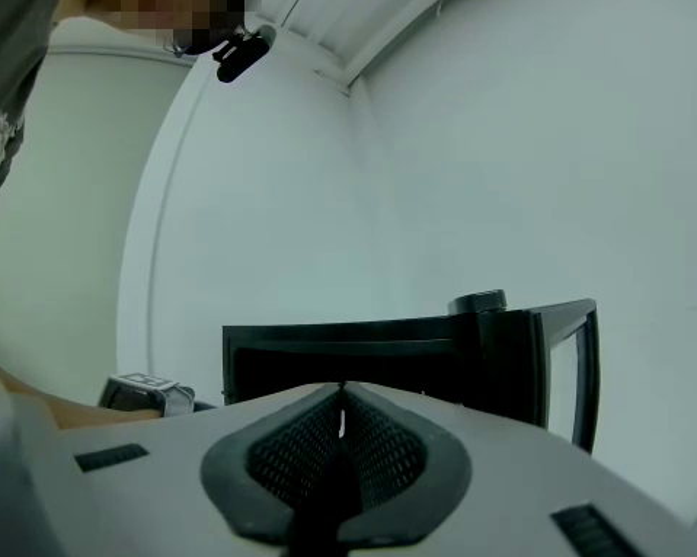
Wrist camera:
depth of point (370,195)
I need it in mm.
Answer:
1171
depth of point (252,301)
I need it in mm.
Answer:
757
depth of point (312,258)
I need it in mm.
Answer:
937
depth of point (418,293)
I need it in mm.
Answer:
960
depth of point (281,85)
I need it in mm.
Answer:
1052
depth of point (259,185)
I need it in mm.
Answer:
865
